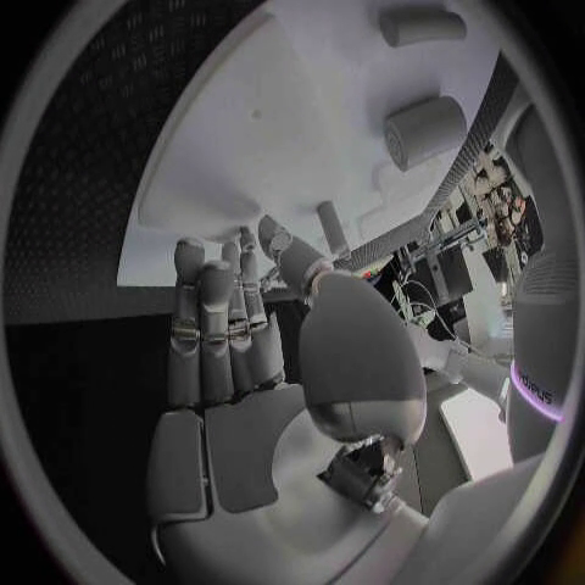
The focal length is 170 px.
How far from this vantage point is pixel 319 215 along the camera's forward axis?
0.450ft

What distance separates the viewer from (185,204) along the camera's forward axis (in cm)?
8.2

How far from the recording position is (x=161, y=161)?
0.053 m

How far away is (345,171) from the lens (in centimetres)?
11.9

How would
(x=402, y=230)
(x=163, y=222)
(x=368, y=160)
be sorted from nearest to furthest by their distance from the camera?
(x=163, y=222), (x=368, y=160), (x=402, y=230)

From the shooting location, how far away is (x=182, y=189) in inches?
2.84

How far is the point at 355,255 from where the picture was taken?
1.354 ft

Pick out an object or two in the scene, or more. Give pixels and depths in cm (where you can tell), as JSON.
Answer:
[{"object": "stubby cylinder", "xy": [419, 128]}, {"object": "board", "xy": [282, 122], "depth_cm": 6.5}]

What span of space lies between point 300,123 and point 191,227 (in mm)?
89

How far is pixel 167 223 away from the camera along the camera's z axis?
8.7 centimetres

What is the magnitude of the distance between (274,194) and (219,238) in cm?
5.5

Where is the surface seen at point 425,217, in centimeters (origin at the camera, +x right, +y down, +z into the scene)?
(37.5, -16.1, 33.4)

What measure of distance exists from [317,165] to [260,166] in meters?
0.044

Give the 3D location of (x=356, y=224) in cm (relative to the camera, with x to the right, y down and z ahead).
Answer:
(10.6, -8.3, 23.2)

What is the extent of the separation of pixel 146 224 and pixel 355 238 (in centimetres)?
30.3

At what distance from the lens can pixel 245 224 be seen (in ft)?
0.422

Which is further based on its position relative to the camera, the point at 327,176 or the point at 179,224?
the point at 327,176

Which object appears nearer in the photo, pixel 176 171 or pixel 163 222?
pixel 176 171
